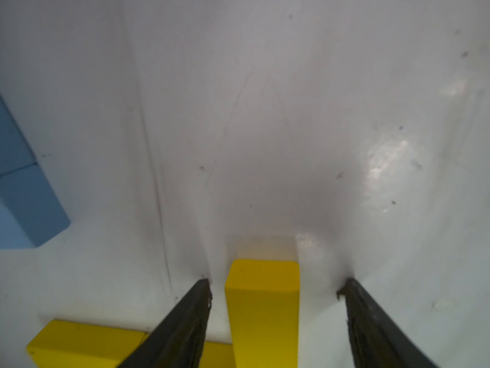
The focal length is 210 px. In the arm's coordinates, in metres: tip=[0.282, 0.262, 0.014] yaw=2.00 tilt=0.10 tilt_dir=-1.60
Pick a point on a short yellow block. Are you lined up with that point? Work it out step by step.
Short yellow block: at (263, 303)
Going straight down, the gripper lands at: (276, 294)
Offset right in the image ≈ -0.004 m
Offset up in the image ≈ 0.013 m (measured parallel to the ground, though from here the point appears below the landing spot)
Image right, in the arm's axes = (cos(yaw), sin(yaw)) = (cos(2.00), sin(2.00)) = (-0.416, 0.909)
Image up, in the arm's axes = (-sin(yaw), cos(yaw)) = (-0.909, -0.416)
Move = offset right × image right + offset up × image up = -0.004 × (-0.416, 0.909) + 0.013 × (-0.909, -0.416) = (-0.010, -0.009) m
Target = tip + move = (0.282, 0.262) + (-0.010, -0.009) = (0.272, 0.253) m
Distance to move = √((-0.010)² + (-0.009)²) = 0.013 m
Lined up (within 0.02 m)? 0.013 < 0.02, so yes
